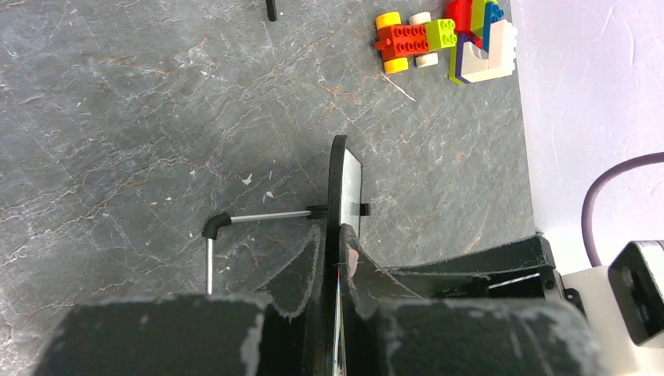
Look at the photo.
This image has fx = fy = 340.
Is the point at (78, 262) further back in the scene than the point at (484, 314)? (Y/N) Y
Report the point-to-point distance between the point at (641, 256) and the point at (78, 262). Around 31.8 cm.
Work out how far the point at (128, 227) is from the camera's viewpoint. The depth is 23.3 cm.
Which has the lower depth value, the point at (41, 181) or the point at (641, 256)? The point at (641, 256) is nearer the lens.
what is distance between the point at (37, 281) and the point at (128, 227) approx 5.6 cm
